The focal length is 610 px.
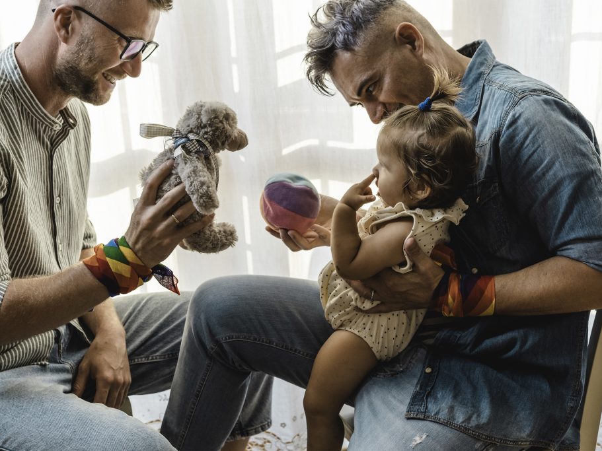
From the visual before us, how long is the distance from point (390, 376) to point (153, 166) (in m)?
0.63

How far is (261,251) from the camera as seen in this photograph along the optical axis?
1.92 metres

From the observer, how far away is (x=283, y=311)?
1.32m

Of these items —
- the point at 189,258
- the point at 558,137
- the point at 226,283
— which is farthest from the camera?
the point at 189,258

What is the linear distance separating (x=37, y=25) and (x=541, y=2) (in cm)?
119

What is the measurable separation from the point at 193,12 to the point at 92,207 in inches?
28.0

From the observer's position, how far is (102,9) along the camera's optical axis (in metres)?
1.30

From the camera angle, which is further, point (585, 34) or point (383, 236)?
point (585, 34)

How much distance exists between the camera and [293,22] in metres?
1.69

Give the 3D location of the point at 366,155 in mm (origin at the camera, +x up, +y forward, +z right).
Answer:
(198, 1741, 185)

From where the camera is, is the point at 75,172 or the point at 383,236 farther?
the point at 75,172

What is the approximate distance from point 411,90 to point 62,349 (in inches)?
38.1

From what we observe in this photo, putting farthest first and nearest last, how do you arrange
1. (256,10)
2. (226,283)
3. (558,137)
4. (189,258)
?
(189,258) → (256,10) → (226,283) → (558,137)

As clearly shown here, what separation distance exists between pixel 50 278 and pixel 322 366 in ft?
1.85

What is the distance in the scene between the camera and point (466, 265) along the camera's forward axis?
1.22 m

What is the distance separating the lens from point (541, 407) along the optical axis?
1110 mm

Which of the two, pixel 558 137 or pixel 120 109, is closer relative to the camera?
pixel 558 137

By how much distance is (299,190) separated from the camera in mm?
1313

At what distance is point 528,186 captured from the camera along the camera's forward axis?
108 cm

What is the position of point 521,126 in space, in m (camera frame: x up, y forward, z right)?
(0.17, 1.08, 0.38)

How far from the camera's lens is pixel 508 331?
3.82 ft

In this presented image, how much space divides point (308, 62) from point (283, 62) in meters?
0.32

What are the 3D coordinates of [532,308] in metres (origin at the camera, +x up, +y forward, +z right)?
(-0.15, 1.09, 0.41)
